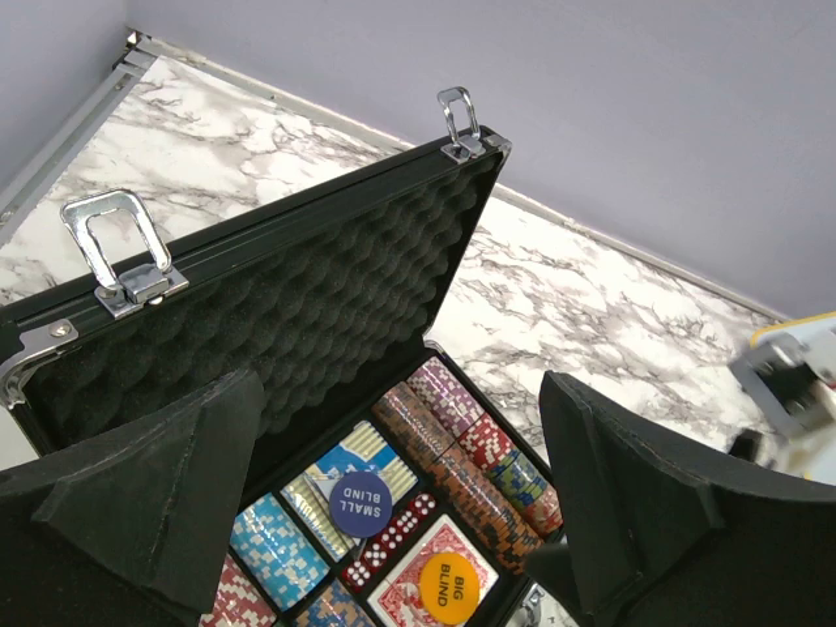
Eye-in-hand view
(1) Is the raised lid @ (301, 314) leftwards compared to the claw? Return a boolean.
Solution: True
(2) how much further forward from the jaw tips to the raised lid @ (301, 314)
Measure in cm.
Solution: 11 centimetres more.
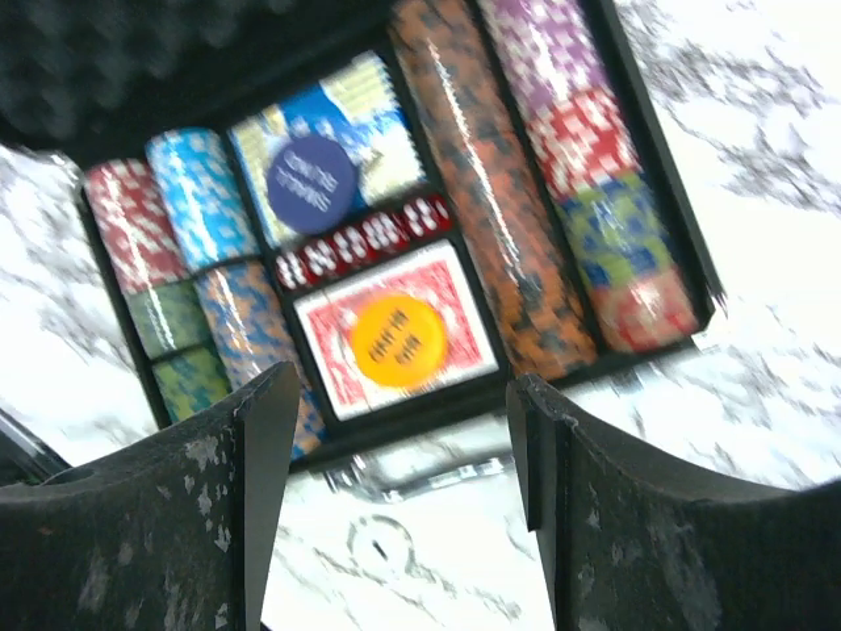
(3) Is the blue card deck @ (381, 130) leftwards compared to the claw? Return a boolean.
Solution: True
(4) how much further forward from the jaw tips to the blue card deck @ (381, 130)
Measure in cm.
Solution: 15 centimetres more.
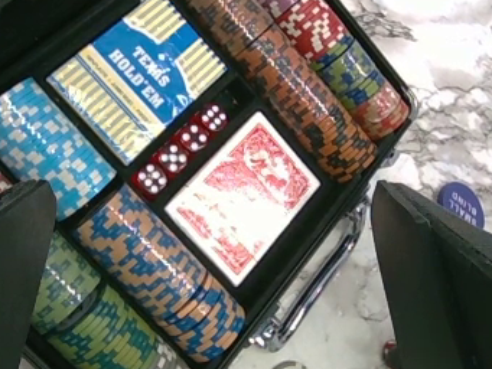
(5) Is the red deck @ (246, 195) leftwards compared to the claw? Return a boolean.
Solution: False
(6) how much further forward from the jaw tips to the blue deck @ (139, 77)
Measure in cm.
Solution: 15 centimetres more.
